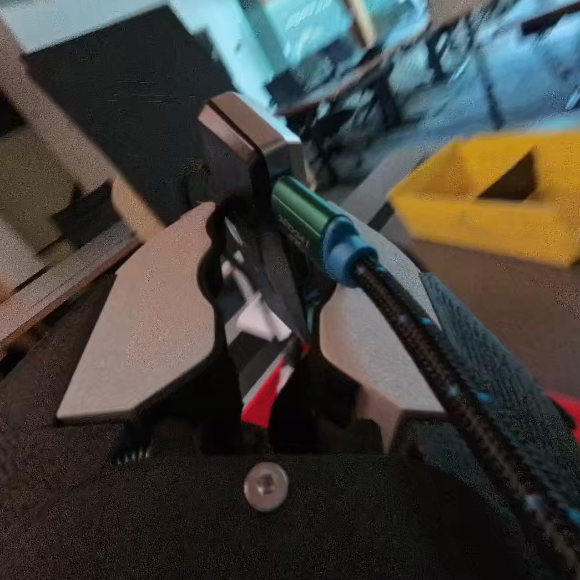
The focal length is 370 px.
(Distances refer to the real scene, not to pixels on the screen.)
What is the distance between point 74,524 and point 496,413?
0.198 feet

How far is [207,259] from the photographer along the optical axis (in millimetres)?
96

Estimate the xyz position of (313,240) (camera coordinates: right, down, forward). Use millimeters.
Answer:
(5, -12, 82)

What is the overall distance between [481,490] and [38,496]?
63 mm

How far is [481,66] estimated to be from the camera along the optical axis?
1881 mm

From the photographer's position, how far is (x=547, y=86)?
2660mm

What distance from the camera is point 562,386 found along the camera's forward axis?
0.405 metres

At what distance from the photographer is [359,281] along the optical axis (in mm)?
76

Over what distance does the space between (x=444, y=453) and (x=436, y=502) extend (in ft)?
0.034

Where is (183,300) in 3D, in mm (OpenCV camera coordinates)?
(-25, 1, 85)

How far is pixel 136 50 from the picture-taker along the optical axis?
21.77 inches

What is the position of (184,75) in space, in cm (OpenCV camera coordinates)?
(-19.0, -39.1, 58.9)

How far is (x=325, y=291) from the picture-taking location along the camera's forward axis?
0.342 feet

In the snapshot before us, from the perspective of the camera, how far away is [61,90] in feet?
1.629

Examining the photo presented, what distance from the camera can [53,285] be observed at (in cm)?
171.8
